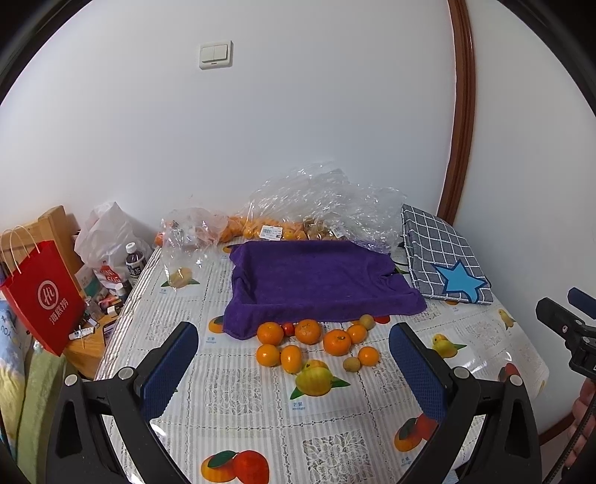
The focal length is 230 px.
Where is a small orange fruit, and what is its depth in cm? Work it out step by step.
Position in the image: (270, 333)
Opposite edges: (257, 331), (284, 335)
Size in the image = √((284 − 257)² + (335 − 331)²) = 27 px
Actual size ≈ 4.2 cm
Distance = focal length × actual size / size in the image = 230 × 4.2 / 27 = 35.8 cm
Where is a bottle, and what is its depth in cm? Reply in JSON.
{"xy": [135, 259], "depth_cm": 50.1}
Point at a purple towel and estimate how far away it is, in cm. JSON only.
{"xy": [338, 281], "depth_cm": 47.7}
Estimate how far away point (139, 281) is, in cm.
43.9
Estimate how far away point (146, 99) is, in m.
0.435
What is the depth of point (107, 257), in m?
0.489
